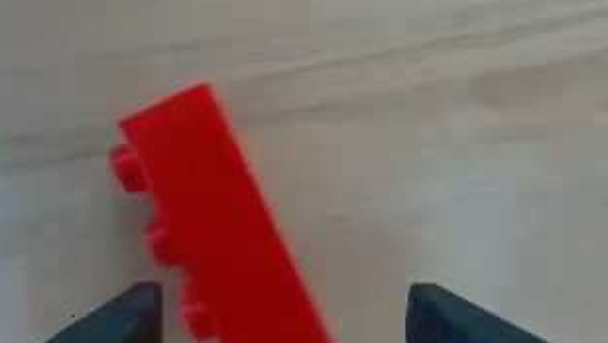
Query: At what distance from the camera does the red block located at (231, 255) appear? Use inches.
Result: That's 4.9 inches.
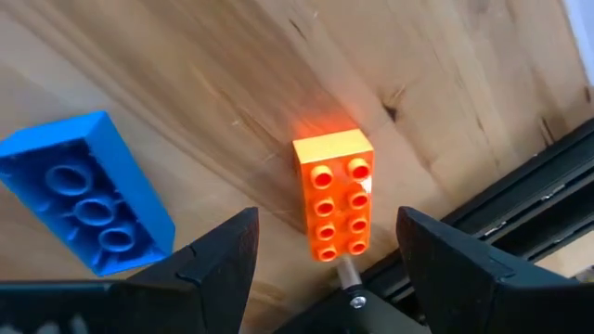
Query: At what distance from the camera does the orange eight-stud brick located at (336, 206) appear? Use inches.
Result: That's 5.3 inches.
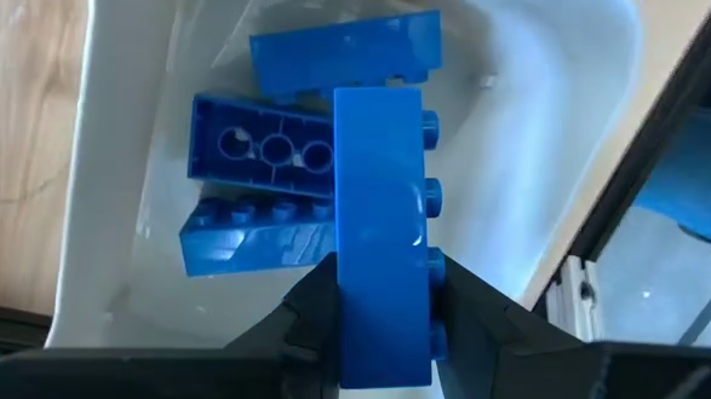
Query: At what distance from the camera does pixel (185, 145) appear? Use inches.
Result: That's 7.1 inches.
